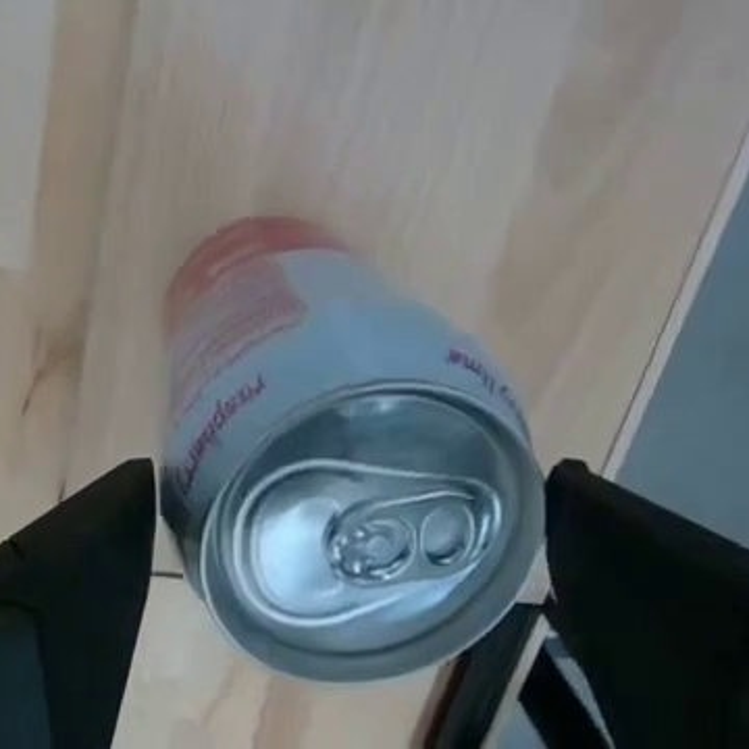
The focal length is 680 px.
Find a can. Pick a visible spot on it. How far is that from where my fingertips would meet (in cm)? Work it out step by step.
Where the fingertips would meet: pixel (355, 491), depth ≈ 10.9 cm
Can: pixel (354, 477), depth ≈ 11.4 cm
Forward = object depth − fingertip depth = 11.4 − 10.9 = 0.5 cm
Right of the fingertips ≈ 0.0 cm
Down from the fingertips ≈ -0.1 cm
Total distance = √(forward² + right² + down²) = √(0.5² + 0.0² + (-0.1)²) = 0.5 cm
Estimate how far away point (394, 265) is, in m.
0.216
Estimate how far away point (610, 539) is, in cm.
8.3
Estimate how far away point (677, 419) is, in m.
1.254
